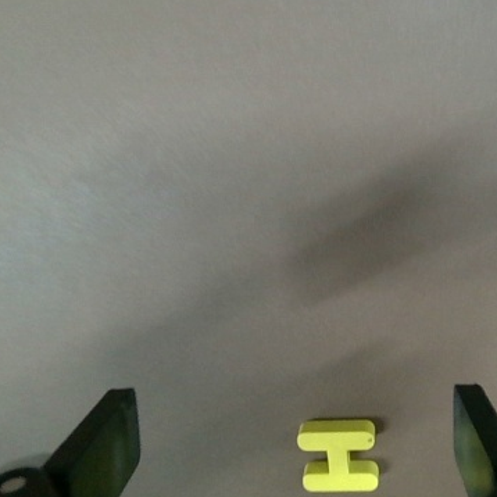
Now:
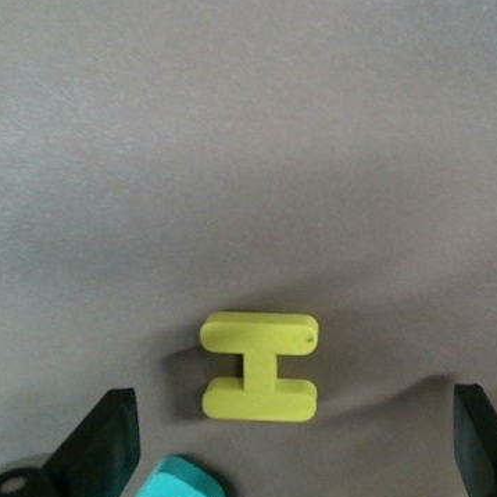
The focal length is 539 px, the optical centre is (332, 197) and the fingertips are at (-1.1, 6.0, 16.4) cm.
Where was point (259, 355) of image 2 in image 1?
[337, 451]
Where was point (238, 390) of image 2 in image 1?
[325, 474]
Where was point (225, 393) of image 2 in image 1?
[317, 476]
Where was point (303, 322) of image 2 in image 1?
[364, 428]
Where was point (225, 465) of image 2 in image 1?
out of view
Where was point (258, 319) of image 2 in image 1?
[334, 428]
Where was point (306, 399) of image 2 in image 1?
[370, 477]
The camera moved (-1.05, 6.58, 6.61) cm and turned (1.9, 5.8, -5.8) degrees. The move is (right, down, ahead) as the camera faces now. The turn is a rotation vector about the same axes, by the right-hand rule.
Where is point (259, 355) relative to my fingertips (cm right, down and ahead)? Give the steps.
In image 1: (337, 451)
Lens distortion: small
With the camera's turn undone = (337, 451) rotated by (-1.9, -5.8, 5.8) degrees = (255, 471)
Shift in y = 471 - 355 = 116 px
Pixels from centre = 471 - 197 = 274 px
Depth = (focal length · move down - pixels from centre · move ahead) / shift = (539 · 6.58 - 274 · 6.61) / 116 = (3546.62 - 1811.14) / 116 = 1735.48 / 116 = 15.0 cm
Right of the camera = (x - centre x) · depth / focal length = (259 - 332) · 15.0 / 539 = -2.0 cm
Down from the camera = (y - centre y) · depth / focal length = (355 - 197) · 15.0 / 539 = 4.4 cm
Offset = (right, down, depth) - fingertips = (-2.0, 4.4, 15.0) - (-1.1, 6.0, 16.4) = (-0.9, -1.6, -1.4) cm
Between the fingers? maybe
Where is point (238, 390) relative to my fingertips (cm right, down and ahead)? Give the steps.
In image 1: (325, 474)
Lens distortion: small
With the camera's turn undone = (325, 474) rotated by (-1.9, -5.8, 5.8) degrees = (240, 495)
Shift in y = 495 - 390 = 105 px
Pixels from centre = 495 - 197 = 298 px
Depth = (focal length · move down - pixels from centre · move ahead) / shift = (539 · 6.58 - 298 · 6.61) / 105 = (3546.62 - 1969.78) / 105 = 1576.84 / 105 = 15.0 cm
Right of the camera = (x - centre x) · depth / focal length = (238 - 332) · 15.0 / 539 = -2.6 cm
Down from the camera = (y - centre y) · depth / focal length = (390 - 197) · 15.0 / 539 = 5.4 cm
Offset = (right, down, depth) - fingertips = (-2.6, 5.4, 15.0) - (-1.1, 6.0, 16.4) = (-1.5, -0.6, -1.4) cm
Between the fingers? yes
